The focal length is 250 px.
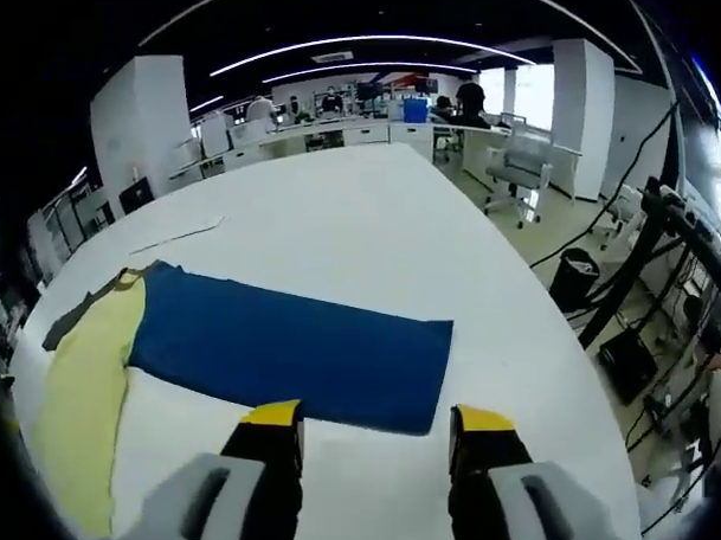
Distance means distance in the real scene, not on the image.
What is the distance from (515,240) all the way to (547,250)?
283 mm

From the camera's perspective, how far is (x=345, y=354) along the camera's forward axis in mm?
180

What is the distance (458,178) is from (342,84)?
408.1cm

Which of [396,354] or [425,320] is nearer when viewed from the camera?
[396,354]

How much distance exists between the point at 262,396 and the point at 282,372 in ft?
0.08

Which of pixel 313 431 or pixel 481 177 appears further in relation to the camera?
pixel 481 177

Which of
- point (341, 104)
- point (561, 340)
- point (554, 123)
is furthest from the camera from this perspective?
point (341, 104)

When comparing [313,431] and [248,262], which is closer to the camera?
[313,431]

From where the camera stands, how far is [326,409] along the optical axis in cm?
14.6

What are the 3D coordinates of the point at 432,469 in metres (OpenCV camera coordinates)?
(0.042, 0.117, 0.108)

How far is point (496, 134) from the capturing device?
2148 mm

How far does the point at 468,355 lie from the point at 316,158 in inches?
32.94

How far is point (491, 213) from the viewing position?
202.0cm

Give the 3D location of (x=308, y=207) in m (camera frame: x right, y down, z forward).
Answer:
(-0.093, -0.112, 0.433)

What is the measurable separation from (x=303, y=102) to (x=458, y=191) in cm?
618.9

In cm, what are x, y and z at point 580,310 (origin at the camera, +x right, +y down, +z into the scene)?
(126.4, 20.6, 101.1)

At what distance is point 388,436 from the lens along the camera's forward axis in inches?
5.13

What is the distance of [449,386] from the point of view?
153 mm

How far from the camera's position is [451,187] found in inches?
18.34

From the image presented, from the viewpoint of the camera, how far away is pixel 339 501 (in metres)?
0.10

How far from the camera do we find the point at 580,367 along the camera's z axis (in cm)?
13.7

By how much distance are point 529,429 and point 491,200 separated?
7.927ft

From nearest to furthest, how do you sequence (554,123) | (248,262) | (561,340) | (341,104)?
1. (561,340)
2. (248,262)
3. (554,123)
4. (341,104)
